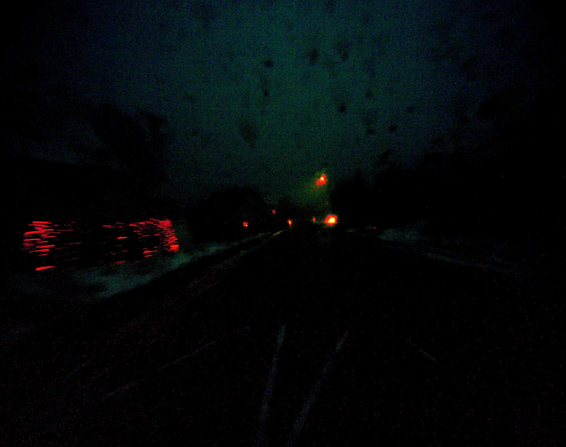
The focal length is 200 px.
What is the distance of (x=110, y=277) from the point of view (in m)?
5.69

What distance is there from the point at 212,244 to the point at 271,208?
45.8 m

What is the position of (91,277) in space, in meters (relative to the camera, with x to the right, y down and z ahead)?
(-5.57, 1.49, 5.75)

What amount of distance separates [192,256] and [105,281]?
403cm

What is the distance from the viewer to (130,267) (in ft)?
23.6

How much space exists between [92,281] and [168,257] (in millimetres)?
2684

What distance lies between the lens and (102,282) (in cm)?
546

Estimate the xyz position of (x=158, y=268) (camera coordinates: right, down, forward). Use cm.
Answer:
(-462, 157, 731)

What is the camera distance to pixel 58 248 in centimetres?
589

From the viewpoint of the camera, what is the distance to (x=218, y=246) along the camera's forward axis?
1638 cm

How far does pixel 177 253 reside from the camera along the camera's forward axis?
1019 centimetres

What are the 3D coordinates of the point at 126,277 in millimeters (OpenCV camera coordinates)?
(-4871, 1588, 6164)

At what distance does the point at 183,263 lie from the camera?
8.21 meters

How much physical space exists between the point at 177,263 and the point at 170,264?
313 mm

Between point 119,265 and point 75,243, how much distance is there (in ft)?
5.82

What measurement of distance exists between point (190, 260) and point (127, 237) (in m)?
2.62

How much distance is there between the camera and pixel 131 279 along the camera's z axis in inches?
234

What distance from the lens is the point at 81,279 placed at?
18.2 feet
